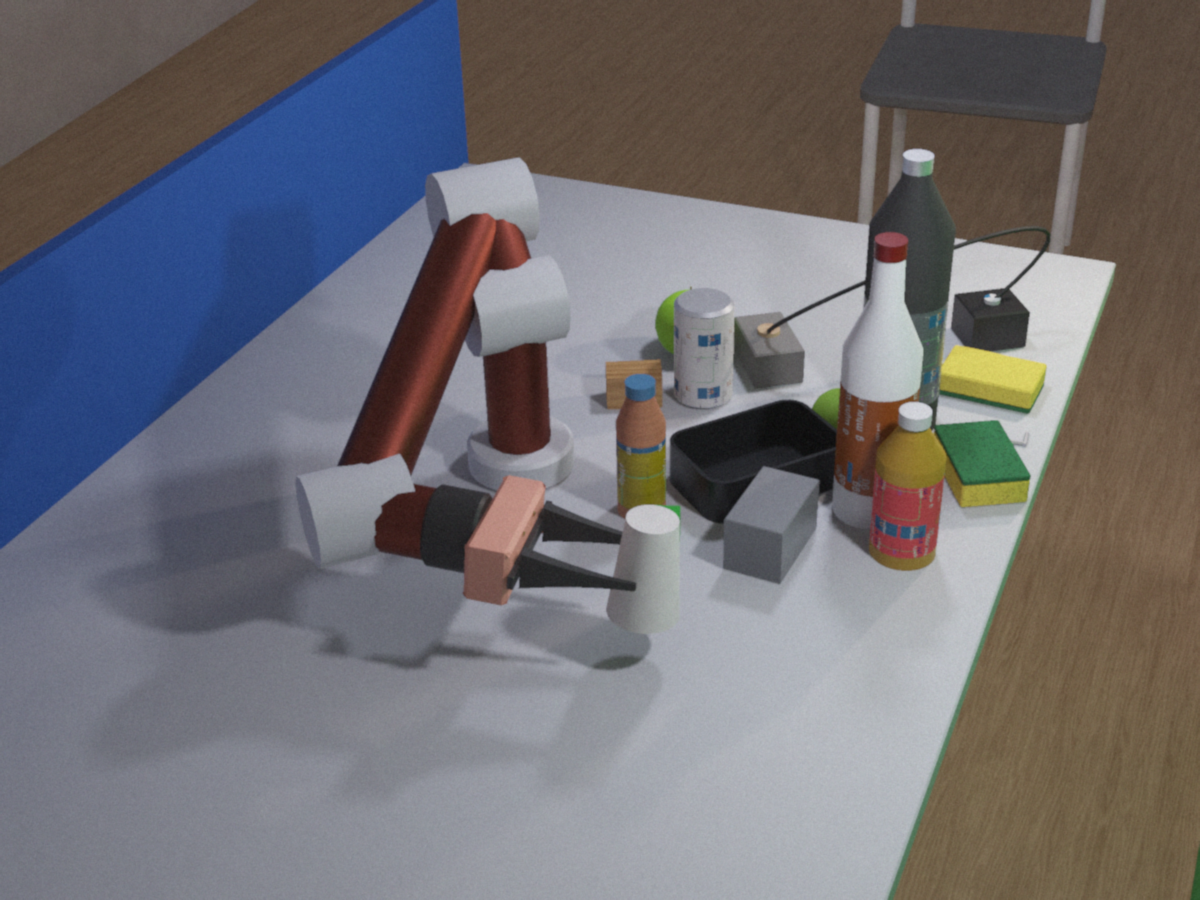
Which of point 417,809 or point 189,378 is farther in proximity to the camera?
point 189,378

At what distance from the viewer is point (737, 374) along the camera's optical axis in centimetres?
189.9

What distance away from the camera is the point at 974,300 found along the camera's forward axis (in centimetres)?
193.0

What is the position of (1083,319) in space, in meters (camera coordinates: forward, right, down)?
(1.988, 0.584, -0.158)

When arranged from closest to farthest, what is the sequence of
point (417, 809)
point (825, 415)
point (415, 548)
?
point (417, 809) → point (415, 548) → point (825, 415)

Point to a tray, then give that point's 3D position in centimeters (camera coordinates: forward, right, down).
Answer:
(748, 452), at (175.7, 15.9, 0.3)

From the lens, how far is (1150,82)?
14.468 feet

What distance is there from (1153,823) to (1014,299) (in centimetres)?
76.2

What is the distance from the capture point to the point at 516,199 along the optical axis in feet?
5.360

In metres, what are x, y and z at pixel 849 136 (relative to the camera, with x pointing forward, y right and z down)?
(4.153, 0.630, -0.791)

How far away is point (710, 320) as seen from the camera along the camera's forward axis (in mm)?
1771

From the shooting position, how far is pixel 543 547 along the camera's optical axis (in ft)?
5.345

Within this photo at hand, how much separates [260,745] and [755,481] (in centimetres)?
53.6

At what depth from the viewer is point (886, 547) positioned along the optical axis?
5.173 ft

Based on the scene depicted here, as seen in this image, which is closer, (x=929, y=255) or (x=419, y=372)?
(x=419, y=372)

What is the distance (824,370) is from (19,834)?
3.319 feet

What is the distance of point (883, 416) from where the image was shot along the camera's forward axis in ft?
5.140

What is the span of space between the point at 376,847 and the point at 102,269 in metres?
0.730
